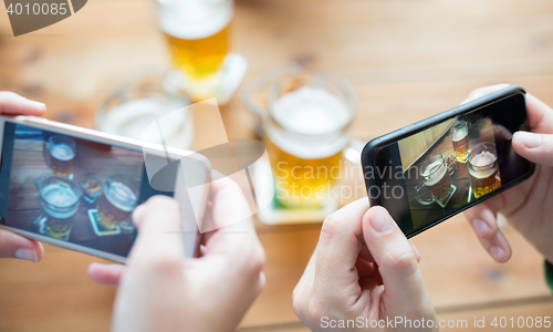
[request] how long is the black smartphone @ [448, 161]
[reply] About 0.13 m
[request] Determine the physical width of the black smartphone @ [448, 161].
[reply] About 0.07 m
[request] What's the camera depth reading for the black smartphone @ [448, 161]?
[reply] About 0.38 m
